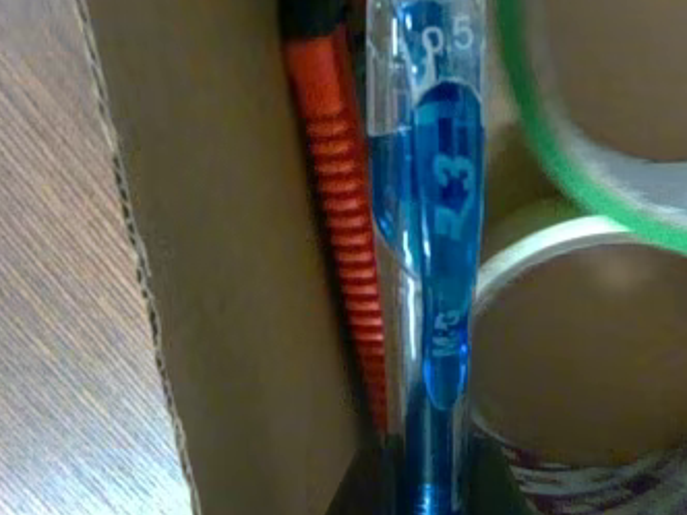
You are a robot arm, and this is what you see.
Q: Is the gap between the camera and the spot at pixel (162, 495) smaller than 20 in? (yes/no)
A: Yes
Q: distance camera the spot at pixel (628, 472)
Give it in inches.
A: 7.4
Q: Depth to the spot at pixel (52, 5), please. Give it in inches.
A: 6.8
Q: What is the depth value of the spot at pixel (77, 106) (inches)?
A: 7.2
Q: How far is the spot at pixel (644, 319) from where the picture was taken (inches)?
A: 6.8
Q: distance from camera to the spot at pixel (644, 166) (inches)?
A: 6.1
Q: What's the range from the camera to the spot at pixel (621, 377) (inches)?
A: 7.0
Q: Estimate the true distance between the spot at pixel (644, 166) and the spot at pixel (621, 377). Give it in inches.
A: 2.4
